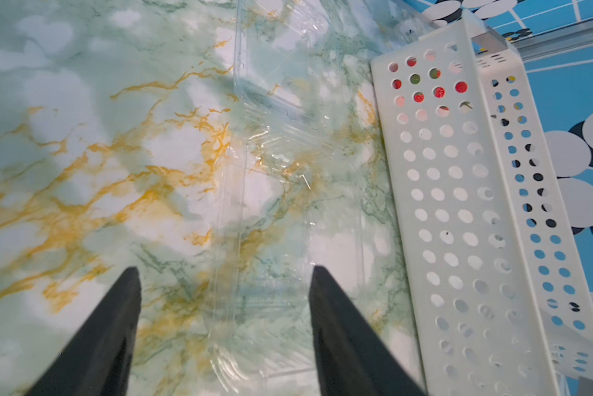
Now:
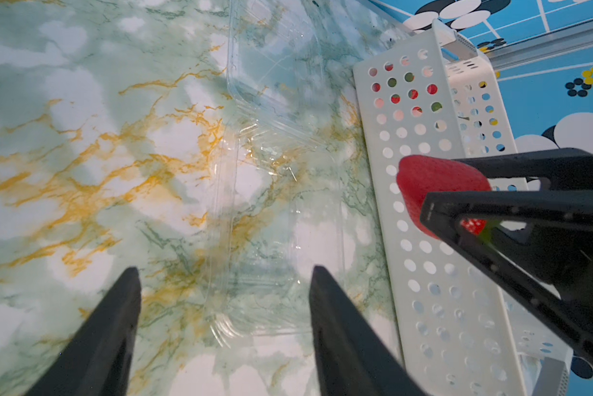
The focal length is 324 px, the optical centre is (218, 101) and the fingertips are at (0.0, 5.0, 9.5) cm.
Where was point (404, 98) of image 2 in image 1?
[428, 96]
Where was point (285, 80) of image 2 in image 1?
[298, 77]
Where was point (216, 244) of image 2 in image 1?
[222, 264]
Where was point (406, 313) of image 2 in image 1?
[429, 330]
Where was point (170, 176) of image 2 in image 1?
[170, 190]
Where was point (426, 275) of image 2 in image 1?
[451, 289]
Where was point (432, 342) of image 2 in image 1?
[457, 363]
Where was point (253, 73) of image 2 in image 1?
[263, 70]
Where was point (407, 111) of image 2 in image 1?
[431, 111]
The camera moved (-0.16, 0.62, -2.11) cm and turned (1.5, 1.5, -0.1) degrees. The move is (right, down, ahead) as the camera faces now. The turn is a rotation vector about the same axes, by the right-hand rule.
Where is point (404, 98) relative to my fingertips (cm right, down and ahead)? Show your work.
In image 1: (428, 96)
Lens distortion: small
With the camera's turn undone = (428, 96) rotated by (-1.5, -1.5, 0.1) degrees = (416, 105)
Disparity in x = 416 − 404 = 12 px
Pixels from centre = 416 − 218 = 198 px
Depth = (focal length × move right − pixels from centre × move ahead) / disparity = (324 × (-0.16) − 198 × (-2.11)) / 12 = (-51.84 − (-417.78)) / 12 = 365.94 / 12 = 30.5 cm
Right of the camera = (x − centre x) × depth / focal length = (404 − 218) × 30.5 / 324 = 17.5 cm
Down from the camera = (y − centre y) × depth / focal length = (98 − 101) × 30.5 / 324 = -0.3 cm
From the fingertips = (right, down, depth) − fingertips = (17.5, -0.3, 30.5) − (0.0, 5.0, 9.5) = (17.5, -5.3, 21.0) cm
Would the fingertips close on that exact spot? no
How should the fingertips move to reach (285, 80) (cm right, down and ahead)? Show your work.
In image 1: (298, 77)
Lens distortion: small
With the camera's turn undone = (298, 77) rotated by (-1.5, -1.5, 0.1) degrees = (289, 86)
Disparity in y = 86 − 80 = 6 px, too small to triangulate
Depth by eye ≈ 26.2 cm
Right of the camera = (x − centre x) × depth / focal length = (285 − 218) × 26.2 / 324 = 5.4 cm
Down from the camera = (y − centre y) × depth / focal length = (80 − 101) × 26.2 / 324 = -1.7 cm
From the fingertips = (right, down, depth) − fingertips = (5.4, -1.7, 26.2) − (0.0, 5.0, 9.5) = (5.4, -6.7, 16.7) cm
Would the fingertips close on that exact spot? no
